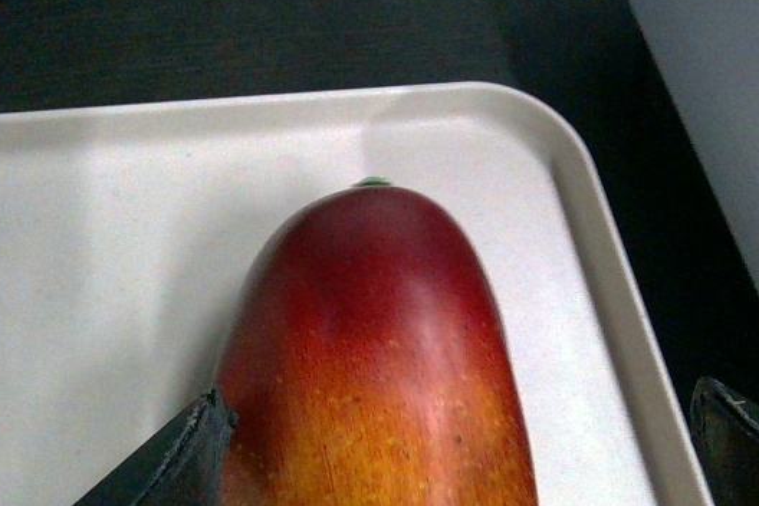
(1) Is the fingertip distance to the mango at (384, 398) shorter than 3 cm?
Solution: yes
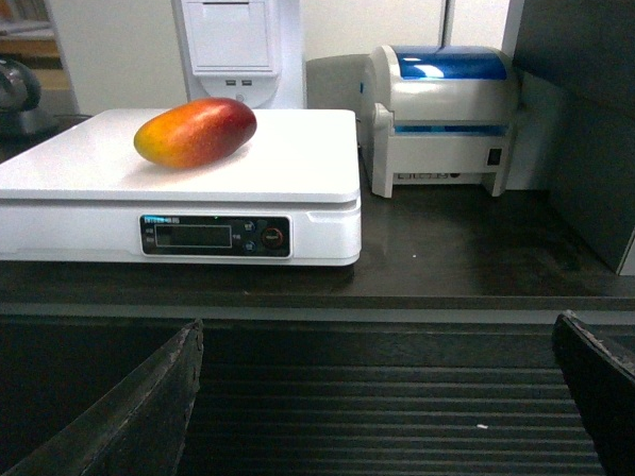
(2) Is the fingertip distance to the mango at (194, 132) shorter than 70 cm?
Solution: yes
